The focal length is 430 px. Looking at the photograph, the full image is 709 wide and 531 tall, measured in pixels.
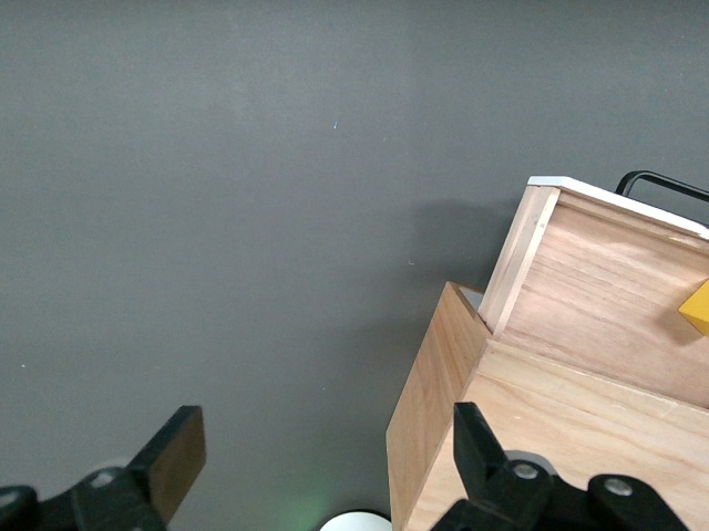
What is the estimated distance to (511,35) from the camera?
1.671 feet

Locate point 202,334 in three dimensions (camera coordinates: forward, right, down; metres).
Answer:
(0.619, -0.225, 0.093)

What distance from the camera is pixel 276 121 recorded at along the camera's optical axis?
54.0 centimetres

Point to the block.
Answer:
(696, 310)

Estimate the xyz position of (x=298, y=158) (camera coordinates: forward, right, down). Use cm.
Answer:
(55.2, -7.6, -14.4)

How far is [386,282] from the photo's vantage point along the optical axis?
59.2cm

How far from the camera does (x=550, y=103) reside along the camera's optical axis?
528mm

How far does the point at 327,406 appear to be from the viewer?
64.5 cm

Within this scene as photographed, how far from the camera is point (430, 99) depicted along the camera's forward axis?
1.737 ft

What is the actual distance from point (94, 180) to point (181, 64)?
0.192 meters

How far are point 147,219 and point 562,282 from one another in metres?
0.524

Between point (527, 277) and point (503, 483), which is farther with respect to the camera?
point (527, 277)

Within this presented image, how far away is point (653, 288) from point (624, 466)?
7.37 inches

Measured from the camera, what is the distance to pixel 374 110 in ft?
1.753

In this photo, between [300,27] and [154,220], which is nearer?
[300,27]

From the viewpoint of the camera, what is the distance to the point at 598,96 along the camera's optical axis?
1.719ft

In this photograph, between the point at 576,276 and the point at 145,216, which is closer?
the point at 576,276

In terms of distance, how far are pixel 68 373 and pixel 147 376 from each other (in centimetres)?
12.2
